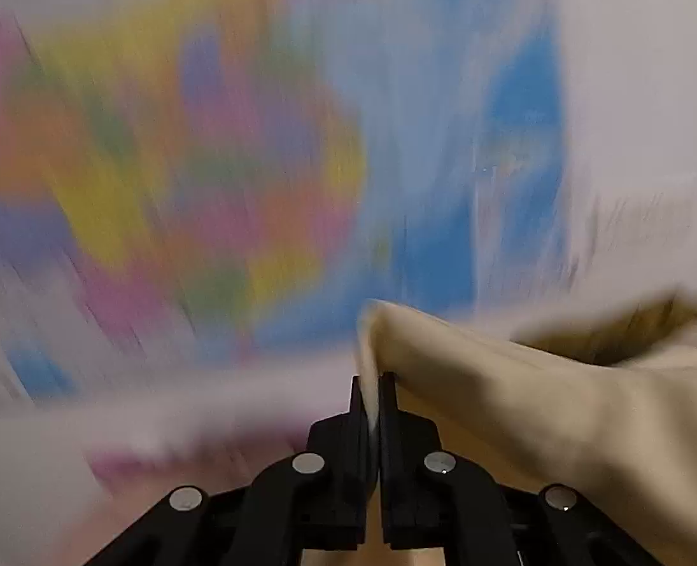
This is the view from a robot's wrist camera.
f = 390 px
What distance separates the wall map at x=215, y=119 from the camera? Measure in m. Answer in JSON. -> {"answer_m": 0.320}
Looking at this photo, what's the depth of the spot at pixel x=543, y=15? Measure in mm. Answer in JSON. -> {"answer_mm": 316}
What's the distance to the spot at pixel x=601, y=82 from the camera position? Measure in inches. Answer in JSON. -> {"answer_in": 14.3}
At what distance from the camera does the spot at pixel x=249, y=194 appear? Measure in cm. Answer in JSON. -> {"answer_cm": 35.7}
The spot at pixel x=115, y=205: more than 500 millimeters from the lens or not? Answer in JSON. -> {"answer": false}
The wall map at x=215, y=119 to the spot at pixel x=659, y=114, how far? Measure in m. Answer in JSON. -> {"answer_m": 0.577}
